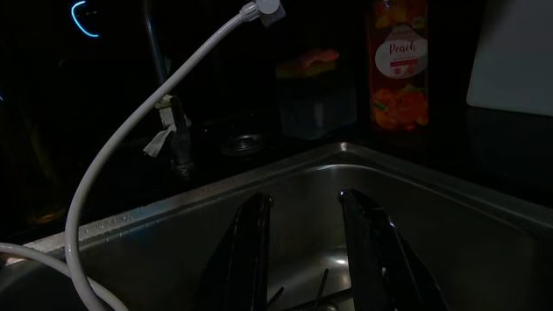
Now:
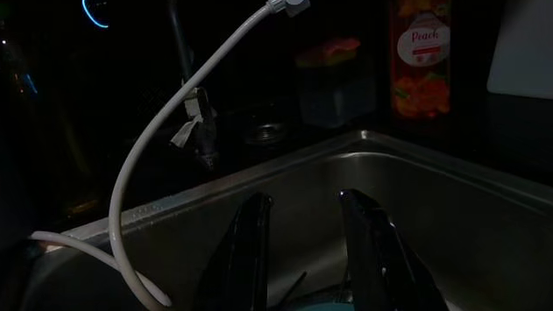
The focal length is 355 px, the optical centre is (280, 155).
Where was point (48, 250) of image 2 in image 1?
[8, 262]
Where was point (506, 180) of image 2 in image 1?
[480, 192]
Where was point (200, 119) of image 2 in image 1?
[174, 128]
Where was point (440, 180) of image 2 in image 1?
[416, 192]
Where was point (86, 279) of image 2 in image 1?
[47, 294]
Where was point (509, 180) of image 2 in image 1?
[483, 193]
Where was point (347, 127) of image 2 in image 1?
[327, 139]
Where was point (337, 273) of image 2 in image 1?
[315, 288]
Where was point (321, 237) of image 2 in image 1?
[299, 251]
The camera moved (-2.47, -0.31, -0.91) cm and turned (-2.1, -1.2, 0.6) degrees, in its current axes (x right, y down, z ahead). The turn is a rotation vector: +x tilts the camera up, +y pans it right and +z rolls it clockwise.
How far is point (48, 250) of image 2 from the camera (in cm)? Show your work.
In image 1: (8, 262)
Lens distortion: small
With the camera's turn undone = (8, 262) rotated by (2.1, 1.2, -0.6) degrees = (23, 249)
Disparity in x = 23 - 48 = -25 px
Pixels from centre = 23 - 280 = -257 px
Depth = (focal length * move right - pixels from centre * move ahead) / disparity = (355 * (-2.47) - (-257) * (-0.91)) / (-25) = (-876.85 - 233.87) / (-25) = -1110.72 / (-25) = 44.4 cm
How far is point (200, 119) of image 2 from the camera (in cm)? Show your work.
In image 1: (174, 128)
Lens distortion: small
With the camera's turn undone = (174, 128) rotated by (2.1, 1.2, -0.6) degrees = (181, 116)
Disparity in x = 181 - 200 = -19 px
Pixels from centre = 181 - 280 = -99 px
Depth = (focal length * move right - pixels from centre * move ahead) / disparity = (355 * (-2.47) - (-99) * (-0.91)) / (-19) = (-876.85 - 90.09) / (-19) = -966.94 / (-19) = 50.9 cm
